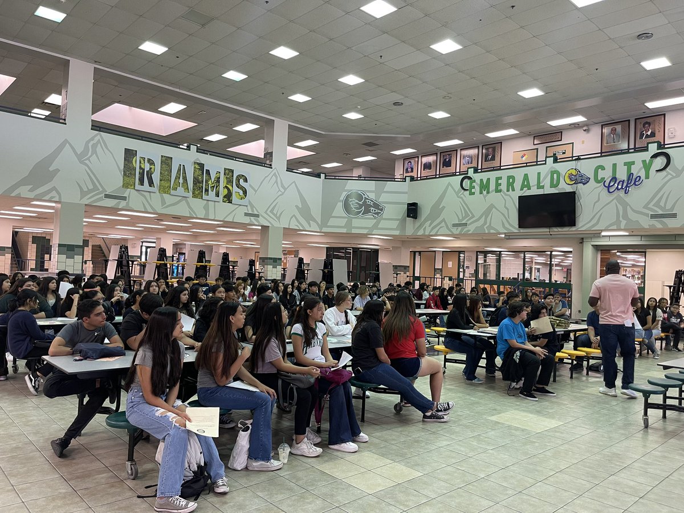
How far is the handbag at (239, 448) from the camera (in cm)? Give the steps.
Endpoints: (247, 420), (236, 470)
Real size ≈ 40.4 cm
Apparent size = √((247 − 236)² + (470 − 420)²) = 51 px
Focal length ≈ 500 px
Distance = focal length × real size ÷ apparent size = 500 × 40.4 ÷ 51 = 396.1 cm
